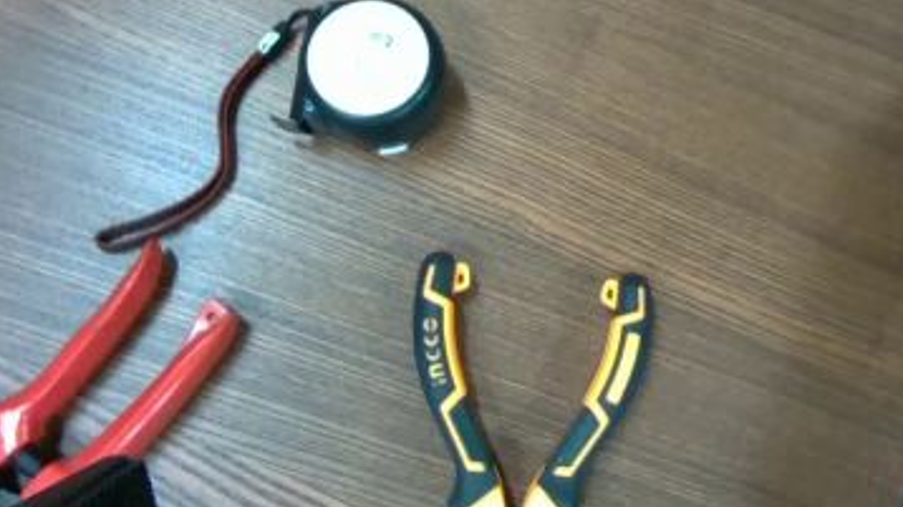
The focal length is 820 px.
To shift a zoomed-in viewing window from the orange-and-black pliers seen at (553,498) over to the red pliers seen at (3,465), would the window move right or left? left
If the camera image were mistakenly flipped horizontally, would the red pliers seen at (3,465) appear to the left or right of the gripper? right
